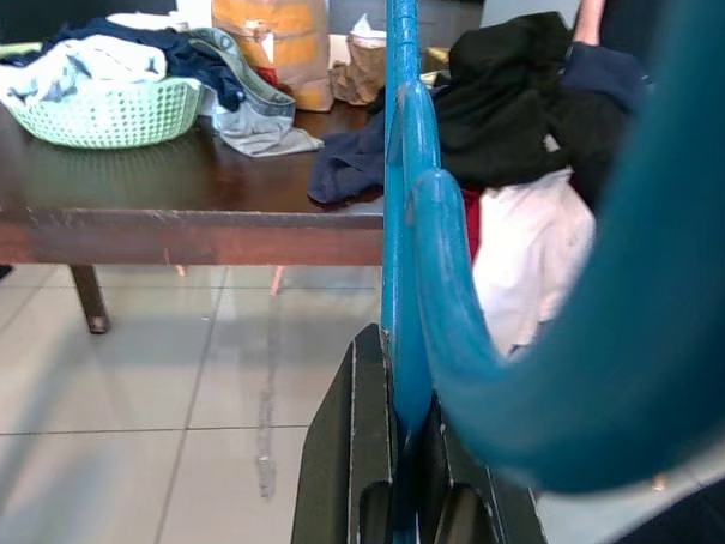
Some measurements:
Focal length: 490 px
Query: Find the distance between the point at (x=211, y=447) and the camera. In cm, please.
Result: Approx. 109.7cm
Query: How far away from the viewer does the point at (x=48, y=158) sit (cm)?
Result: Approx. 53.4cm
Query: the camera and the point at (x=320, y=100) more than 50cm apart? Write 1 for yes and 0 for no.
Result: 1
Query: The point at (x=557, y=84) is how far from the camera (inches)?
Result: Approx. 21.4in
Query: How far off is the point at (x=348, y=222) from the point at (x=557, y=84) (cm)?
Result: Approx. 28.4cm
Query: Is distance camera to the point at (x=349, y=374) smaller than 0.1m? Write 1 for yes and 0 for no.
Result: 1
